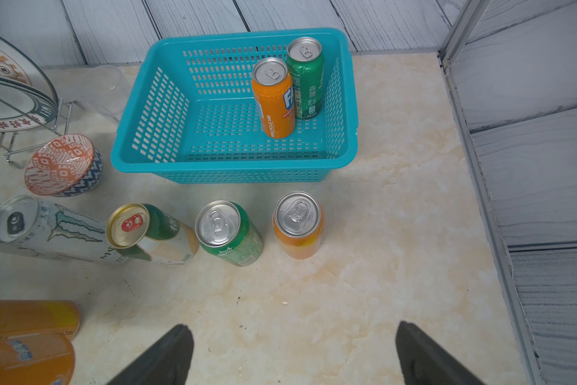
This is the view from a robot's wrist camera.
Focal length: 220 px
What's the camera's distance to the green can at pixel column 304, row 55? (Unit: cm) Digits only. 33.3
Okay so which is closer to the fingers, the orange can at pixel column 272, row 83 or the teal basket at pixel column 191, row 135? orange can
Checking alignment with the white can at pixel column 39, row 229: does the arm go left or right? left
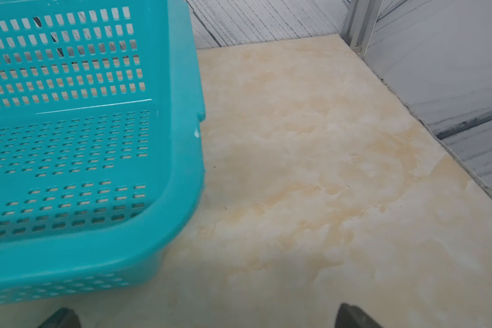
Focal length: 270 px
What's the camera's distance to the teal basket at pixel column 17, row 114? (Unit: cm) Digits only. 29.3
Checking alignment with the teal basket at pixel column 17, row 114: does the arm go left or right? left
